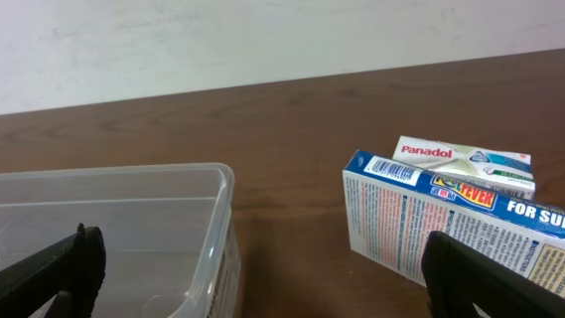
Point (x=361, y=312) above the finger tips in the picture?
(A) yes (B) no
(B)
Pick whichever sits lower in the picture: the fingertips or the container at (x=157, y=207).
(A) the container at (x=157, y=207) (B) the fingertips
(B)
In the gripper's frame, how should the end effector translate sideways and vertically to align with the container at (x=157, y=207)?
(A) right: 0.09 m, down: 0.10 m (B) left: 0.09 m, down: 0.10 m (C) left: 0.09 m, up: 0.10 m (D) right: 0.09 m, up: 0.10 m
(B)
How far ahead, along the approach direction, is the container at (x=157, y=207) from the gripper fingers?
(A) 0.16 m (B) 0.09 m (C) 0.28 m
(A)
